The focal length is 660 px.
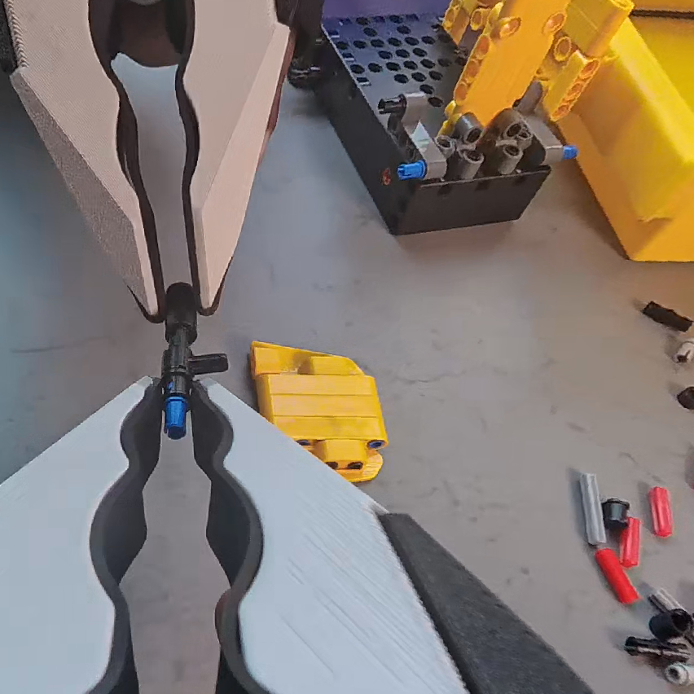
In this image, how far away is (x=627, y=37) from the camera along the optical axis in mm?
300

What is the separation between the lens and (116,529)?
89mm

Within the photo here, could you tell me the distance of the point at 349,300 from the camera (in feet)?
0.821

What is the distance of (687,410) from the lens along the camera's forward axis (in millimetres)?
265

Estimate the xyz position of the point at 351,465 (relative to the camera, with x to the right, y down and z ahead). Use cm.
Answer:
(0.0, 3.7, 20.3)

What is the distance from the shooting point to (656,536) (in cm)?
22.7

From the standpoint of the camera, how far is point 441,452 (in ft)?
0.726

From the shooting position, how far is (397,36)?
0.315 metres

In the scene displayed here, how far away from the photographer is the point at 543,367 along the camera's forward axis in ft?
0.845

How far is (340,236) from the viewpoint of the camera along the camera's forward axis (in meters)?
0.269
